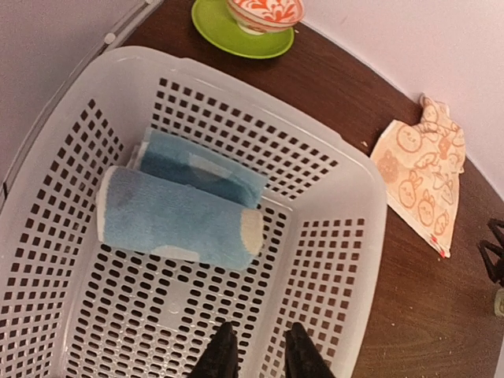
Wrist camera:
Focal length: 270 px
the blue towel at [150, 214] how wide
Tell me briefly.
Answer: 2.3 inches
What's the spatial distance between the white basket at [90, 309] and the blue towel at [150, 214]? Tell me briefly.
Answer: Around 4.7 inches.
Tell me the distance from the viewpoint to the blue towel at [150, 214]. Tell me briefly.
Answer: Around 7.2 inches.
